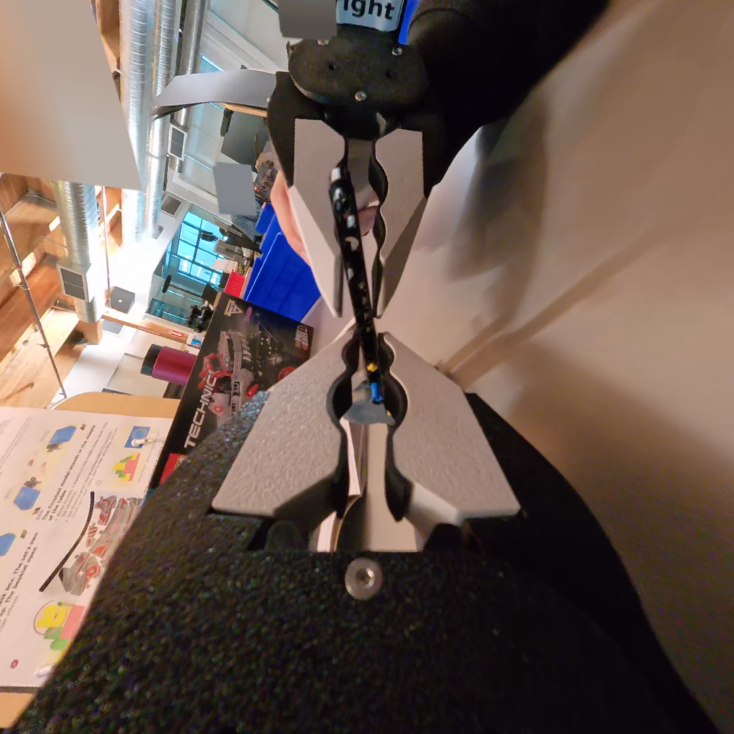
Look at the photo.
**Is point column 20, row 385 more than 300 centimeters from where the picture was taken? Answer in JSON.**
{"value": true}

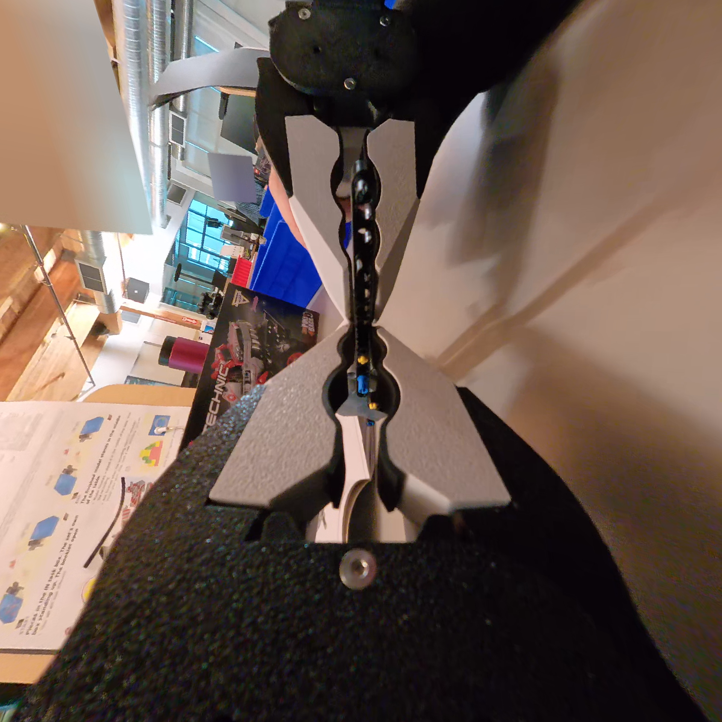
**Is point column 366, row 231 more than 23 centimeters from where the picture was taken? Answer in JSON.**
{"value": false}

